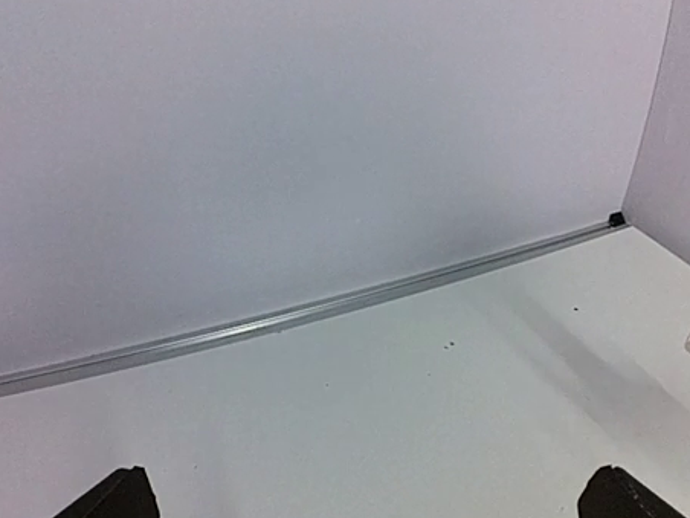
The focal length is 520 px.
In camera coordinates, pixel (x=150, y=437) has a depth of 462mm.
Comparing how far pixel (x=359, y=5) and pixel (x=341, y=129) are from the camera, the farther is pixel (x=341, y=129).
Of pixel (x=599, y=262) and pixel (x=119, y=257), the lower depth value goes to pixel (x=119, y=257).
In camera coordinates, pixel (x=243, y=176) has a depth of 526mm.
